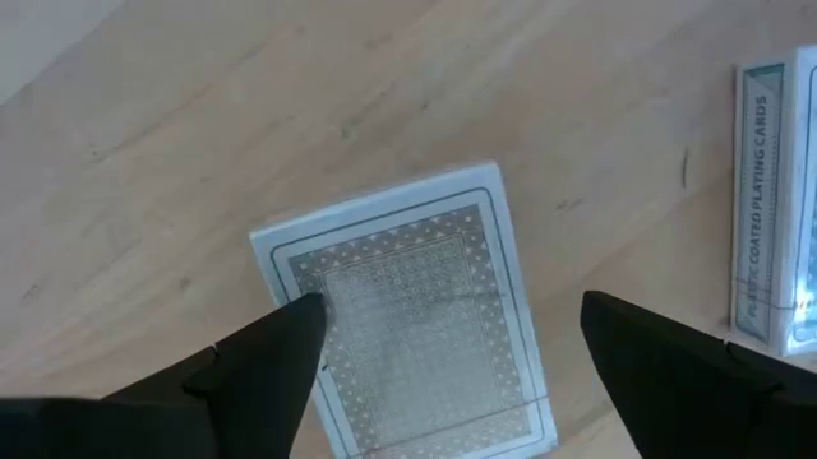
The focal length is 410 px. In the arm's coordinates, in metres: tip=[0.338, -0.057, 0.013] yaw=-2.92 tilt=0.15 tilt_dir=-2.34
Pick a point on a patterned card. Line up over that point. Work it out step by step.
Patterned card: at (432, 393)
Where the gripper would land: (449, 305)
Error right in the image ≈ -0.004 m
Error up in the image ≈ -0.028 m
Image right, in the arm's axes = (cos(yaw), sin(yaw)) = (cos(-2.92), sin(-2.92)) = (-0.976, -0.220)
Image up, in the arm's axes = (-sin(yaw), cos(yaw)) = (0.220, -0.976)
Move = error right * image right + error up * image up = -0.004 * (-0.976, -0.220) + (-0.028) * (0.220, -0.976) = (-0.002, 0.028) m
New position = tip + move = (0.338, -0.057) + (-0.002, 0.028) = (0.336, -0.029) m
Distance to move = sqrt((-0.002)^2 + 0.028^2) = 0.028 m
Lined up before moving (within 0.02 m)? 0.028 >= 0.02, so no
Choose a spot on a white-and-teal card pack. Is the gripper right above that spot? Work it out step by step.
White-and-teal card pack: at (775, 114)
Where the gripper would land: (449, 305)
Error right in the image ≈ 0.088 m
Error up in the image ≈ 0.049 m
Image right, in the arm's axes = (cos(yaw), sin(yaw)) = (cos(-2.92), sin(-2.92)) = (-0.976, -0.220)
Image up, in the arm's axes = (-sin(yaw), cos(yaw)) = (0.220, -0.976)
Move = error right * image right + error up * image up = 0.088 * (-0.976, -0.220) + 0.049 * (0.220, -0.976) = (-0.075, -0.067) m
New position = tip + move = (0.338, -0.057) + (-0.075, -0.067) = (0.263, -0.124) m
Distance to move = sqrt((-0.075)^2 + (-0.067)^2) = 0.101 m
Lined up (within 0.02 m)? 0.101 >= 0.02, so no
